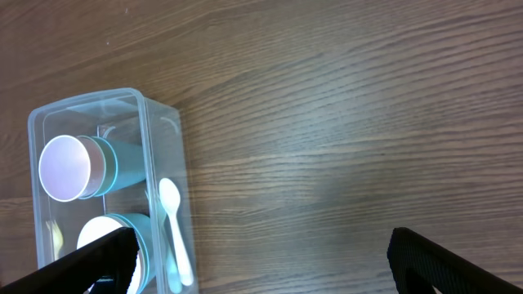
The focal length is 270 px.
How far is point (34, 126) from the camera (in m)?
0.35
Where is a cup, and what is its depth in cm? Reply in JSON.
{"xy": [71, 167], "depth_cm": 29.6}
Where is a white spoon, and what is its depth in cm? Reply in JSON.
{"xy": [169, 193], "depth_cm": 37.9}
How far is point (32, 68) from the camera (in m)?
0.49
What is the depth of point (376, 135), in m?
0.33
